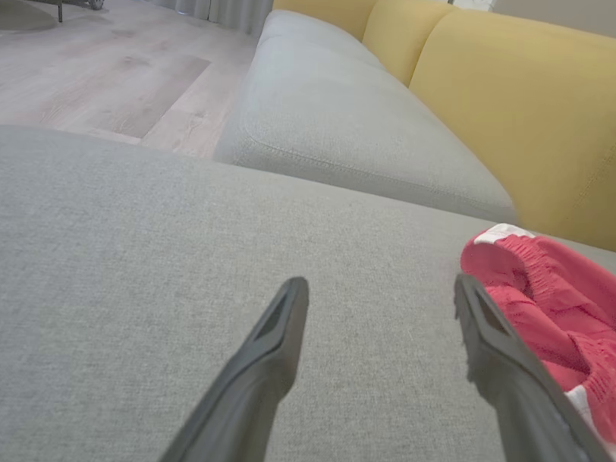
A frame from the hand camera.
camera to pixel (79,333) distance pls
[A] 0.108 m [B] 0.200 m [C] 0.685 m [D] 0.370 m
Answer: B
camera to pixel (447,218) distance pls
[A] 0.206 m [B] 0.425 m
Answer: B
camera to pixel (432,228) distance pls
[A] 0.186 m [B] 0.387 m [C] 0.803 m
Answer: B
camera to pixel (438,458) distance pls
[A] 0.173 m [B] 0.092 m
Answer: A
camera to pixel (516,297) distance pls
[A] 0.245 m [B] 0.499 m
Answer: A
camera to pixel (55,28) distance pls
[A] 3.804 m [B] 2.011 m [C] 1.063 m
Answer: B
